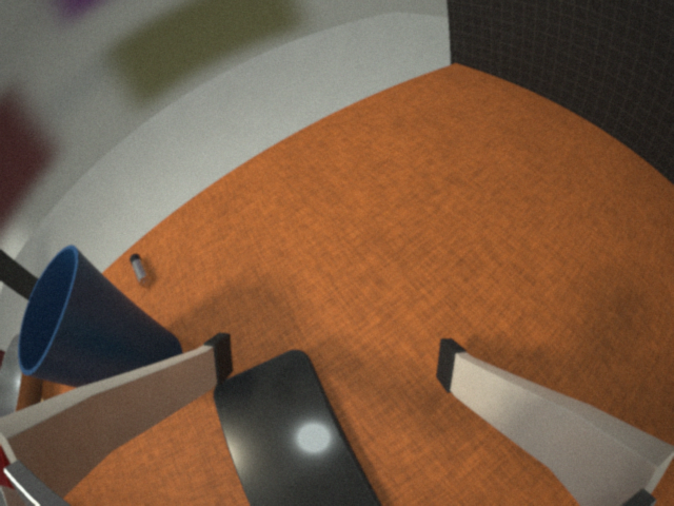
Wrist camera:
Question: Using depth, how far is pixel <234, 195> from the cup near <86, 327> (meters)? Number only.
Answer: 0.209

Question: Using depth, how far is the phone near <289, 438> from the battery near <140, 270> (meters)? Number only.
Answer: 0.220

Question: Using depth, how far is pixel <570, 70> from pixel <569, 271> (meters)? Number only.
Answer: 0.289

Question: Using depth, how far is pixel <474, 182> from pixel <561, 76> (meters)? Number only.
Answer: 0.250

Question: Using depth, how far is pixel <620, 225> from pixel <362, 361> (meters)? Number only.
Answer: 0.256

Question: depth from camera for the battery near <140, 270>
Give it in meters. Number only.
Answer: 0.237

Question: The phone near <289, 438> — depth (meters)? Number only.
Answer: 0.135

